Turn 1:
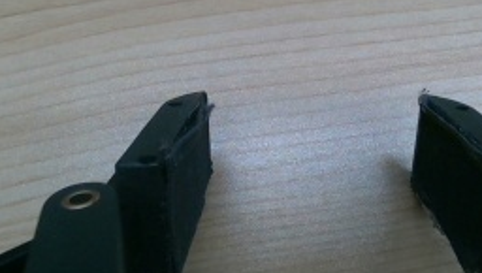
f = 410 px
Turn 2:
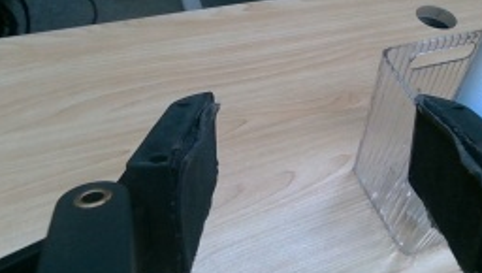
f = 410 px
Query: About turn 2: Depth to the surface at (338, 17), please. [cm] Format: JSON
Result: {"answer_cm": 45.5}
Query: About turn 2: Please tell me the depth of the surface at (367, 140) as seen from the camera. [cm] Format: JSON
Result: {"answer_cm": 28.2}
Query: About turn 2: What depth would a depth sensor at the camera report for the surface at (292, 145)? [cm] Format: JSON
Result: {"answer_cm": 33.8}
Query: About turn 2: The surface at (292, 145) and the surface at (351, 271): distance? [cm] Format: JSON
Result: {"answer_cm": 10.9}
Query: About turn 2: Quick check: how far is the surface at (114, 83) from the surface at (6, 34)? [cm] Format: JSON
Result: {"answer_cm": 123.0}
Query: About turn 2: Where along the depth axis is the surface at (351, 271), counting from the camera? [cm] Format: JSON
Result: {"answer_cm": 27.3}
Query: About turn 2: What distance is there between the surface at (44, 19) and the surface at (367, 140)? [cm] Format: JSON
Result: {"answer_cm": 148.9}
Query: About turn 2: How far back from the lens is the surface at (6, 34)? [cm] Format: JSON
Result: {"answer_cm": 138.0}
